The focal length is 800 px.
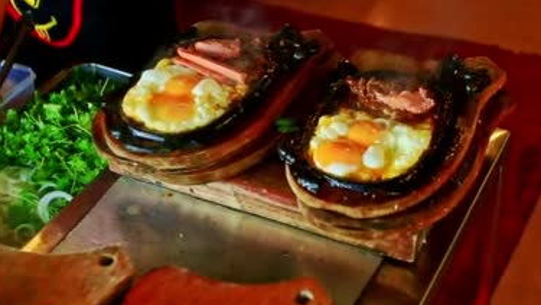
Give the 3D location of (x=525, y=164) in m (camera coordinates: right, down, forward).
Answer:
(0.73, 0.03, 2.22)

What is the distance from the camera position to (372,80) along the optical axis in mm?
981

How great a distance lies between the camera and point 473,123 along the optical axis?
914 millimetres

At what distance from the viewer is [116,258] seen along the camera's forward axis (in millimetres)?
828

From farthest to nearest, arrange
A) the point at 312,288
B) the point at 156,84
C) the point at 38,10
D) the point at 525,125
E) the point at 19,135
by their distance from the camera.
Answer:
the point at 525,125, the point at 38,10, the point at 19,135, the point at 156,84, the point at 312,288

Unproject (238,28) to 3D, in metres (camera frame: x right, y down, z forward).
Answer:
(-0.04, -0.18, 1.13)

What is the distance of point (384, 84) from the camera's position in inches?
38.1

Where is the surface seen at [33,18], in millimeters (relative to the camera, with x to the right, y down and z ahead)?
(-433, -247, 1512)

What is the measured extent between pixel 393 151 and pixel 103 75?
631mm

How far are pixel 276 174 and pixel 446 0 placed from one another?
2140 mm

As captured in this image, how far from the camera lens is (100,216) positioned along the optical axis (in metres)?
1.02

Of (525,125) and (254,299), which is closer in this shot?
(254,299)

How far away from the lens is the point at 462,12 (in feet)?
9.33

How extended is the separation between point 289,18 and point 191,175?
208 centimetres

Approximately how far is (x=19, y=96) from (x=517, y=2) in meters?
2.06

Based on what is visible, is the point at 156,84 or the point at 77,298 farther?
the point at 156,84

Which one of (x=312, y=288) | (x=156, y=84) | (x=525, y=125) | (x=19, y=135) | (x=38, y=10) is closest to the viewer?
(x=312, y=288)

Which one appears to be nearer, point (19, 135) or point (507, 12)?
point (19, 135)

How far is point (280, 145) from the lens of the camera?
3.05ft

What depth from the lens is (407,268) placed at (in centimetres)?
91

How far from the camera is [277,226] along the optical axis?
973mm

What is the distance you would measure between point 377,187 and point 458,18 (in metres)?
2.11

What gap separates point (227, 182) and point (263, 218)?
66 millimetres
